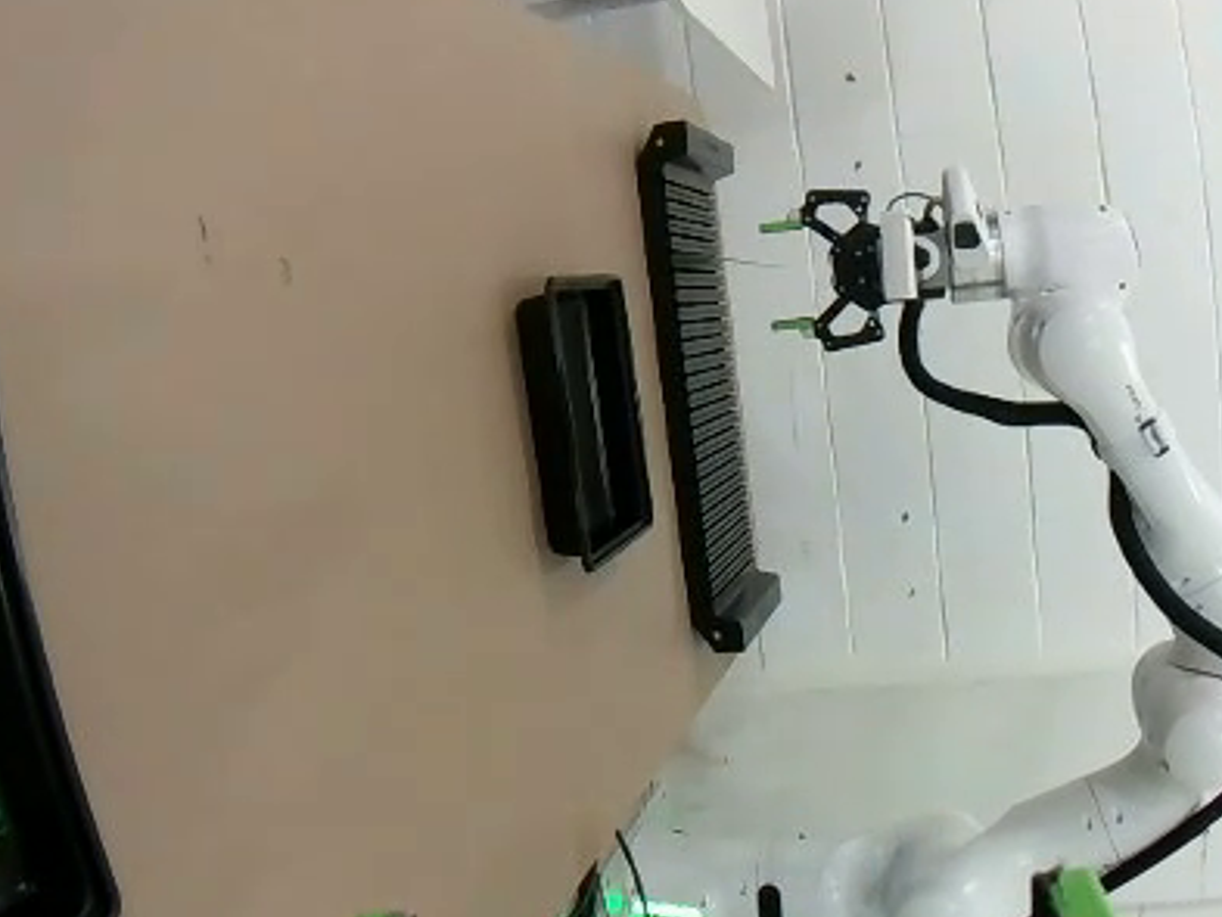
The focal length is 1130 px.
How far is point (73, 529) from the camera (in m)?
0.325
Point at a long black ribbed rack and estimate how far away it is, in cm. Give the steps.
Pixel: (685, 156)
Edge pixels: (680, 121), (738, 649)
Span in the image = sqrt((738 - 680)**2 + (649 - 121)**2) = 531 px
True span ~ 48.0 cm
Depth = focal length * true span / span in the image = 1130 * 48.0 / 531 = 102.1 cm
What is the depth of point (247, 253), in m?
0.422
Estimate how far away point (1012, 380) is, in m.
2.039
